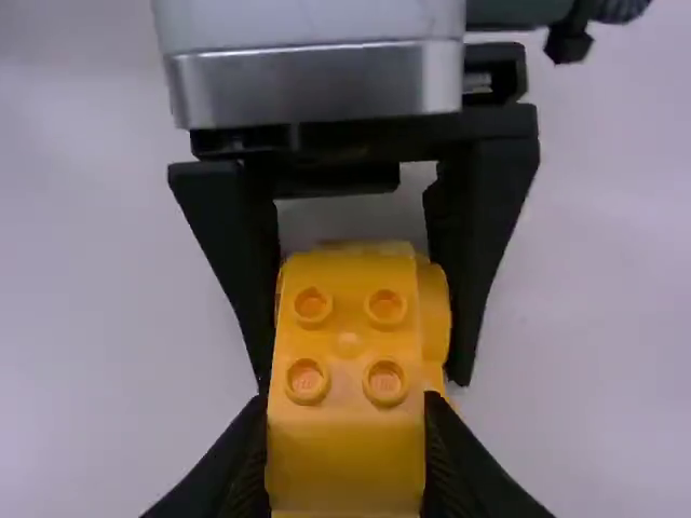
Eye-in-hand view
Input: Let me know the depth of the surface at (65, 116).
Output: approx. 228 mm
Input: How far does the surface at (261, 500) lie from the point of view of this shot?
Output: approx. 81 mm
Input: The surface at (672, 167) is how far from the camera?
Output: approx. 207 mm
